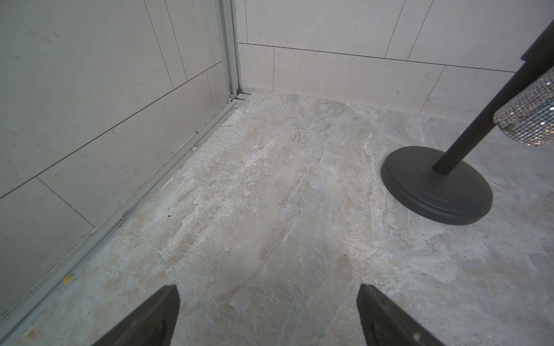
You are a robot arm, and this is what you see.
Tell me which of the surface at (488, 31) and the surface at (98, 71) is more distant from the lens. -> the surface at (488, 31)
Tell me which of the surface at (181, 176) and the surface at (478, 252) is more distant from the lens. -> the surface at (181, 176)
Tell me which of the surface at (104, 280) and the surface at (470, 335) is more distant from the lens. -> the surface at (104, 280)
Depth of the surface at (312, 300) from the viewer? Roughly is fine. Write numbers in words. -> sixteen centimetres
If you measured straight from the surface at (312, 300) to the surface at (98, 71) with a ruler, what would you get? Roughly is fine. Write numbers in words. -> thirty-one centimetres
